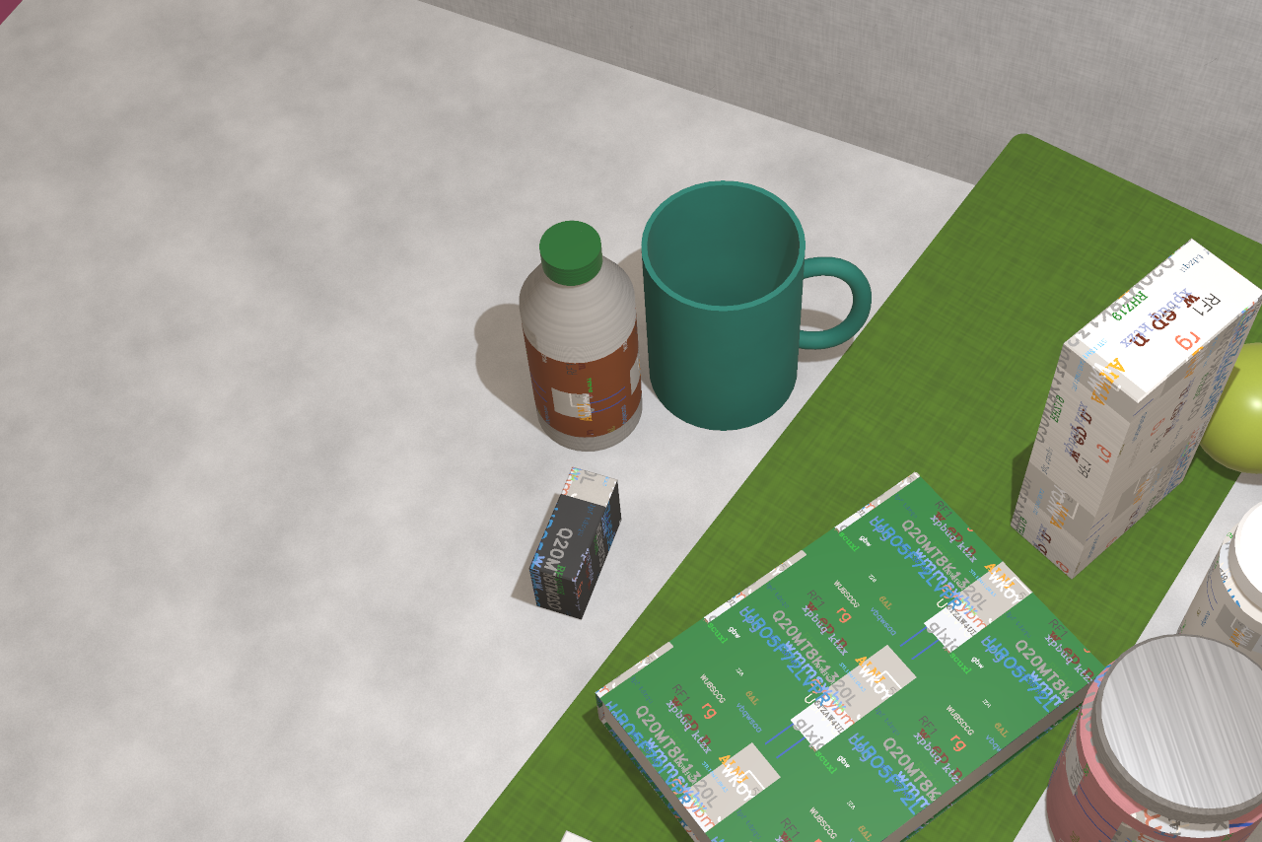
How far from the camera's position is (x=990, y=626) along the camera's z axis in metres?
0.845

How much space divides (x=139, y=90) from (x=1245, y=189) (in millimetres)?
777

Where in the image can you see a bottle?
(582,341)

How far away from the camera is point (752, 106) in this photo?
1.442m

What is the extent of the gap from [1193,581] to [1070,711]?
0.101 m

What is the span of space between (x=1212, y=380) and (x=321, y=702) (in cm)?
46.1

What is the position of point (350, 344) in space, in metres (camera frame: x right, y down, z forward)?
(-0.160, -0.044, 0.993)

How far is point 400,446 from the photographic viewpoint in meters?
0.955

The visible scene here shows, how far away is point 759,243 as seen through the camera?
3.051 ft

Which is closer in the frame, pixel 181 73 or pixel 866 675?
pixel 866 675

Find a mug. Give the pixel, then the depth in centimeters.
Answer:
[733,267], 95.7 centimeters

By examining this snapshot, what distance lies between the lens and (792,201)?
3.391 ft

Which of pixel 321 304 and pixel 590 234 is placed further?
pixel 321 304

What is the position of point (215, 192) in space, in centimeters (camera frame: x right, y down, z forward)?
(-25.2, -13.9, 105.7)

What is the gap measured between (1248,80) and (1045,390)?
369 millimetres

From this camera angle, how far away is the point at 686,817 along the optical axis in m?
0.824

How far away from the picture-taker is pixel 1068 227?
3.327 feet

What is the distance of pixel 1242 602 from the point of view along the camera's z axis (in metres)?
0.772

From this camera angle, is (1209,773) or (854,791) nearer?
(1209,773)
